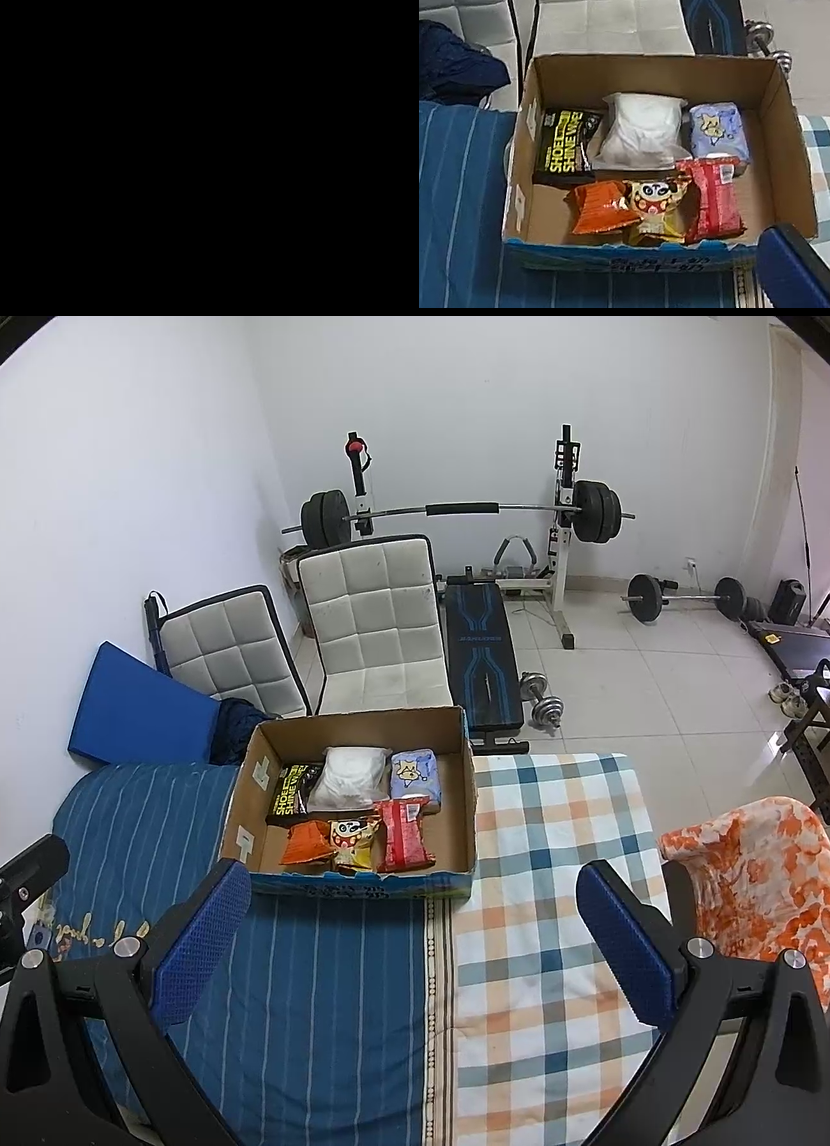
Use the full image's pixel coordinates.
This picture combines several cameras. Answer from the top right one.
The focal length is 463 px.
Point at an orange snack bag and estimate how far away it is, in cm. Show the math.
Position in the image: (597, 206)
Endpoints: (596, 181), (607, 233)
Size in pixels = √((607 − 596)² + (233 − 181)²) = 53 px
Physical size ≈ 6.2 cm
Distance from the camera = focal length × physical size / size in pixels = 463 × 6.2 / 53 = 54.2 cm
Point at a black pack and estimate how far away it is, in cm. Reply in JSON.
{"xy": [563, 148], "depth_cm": 59.5}
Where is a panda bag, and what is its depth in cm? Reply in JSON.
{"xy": [658, 203], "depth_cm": 51.7}
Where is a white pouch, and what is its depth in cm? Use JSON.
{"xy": [643, 127], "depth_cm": 57.1}
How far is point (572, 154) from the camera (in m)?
0.59
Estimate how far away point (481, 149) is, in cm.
63.0
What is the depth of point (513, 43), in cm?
117.5
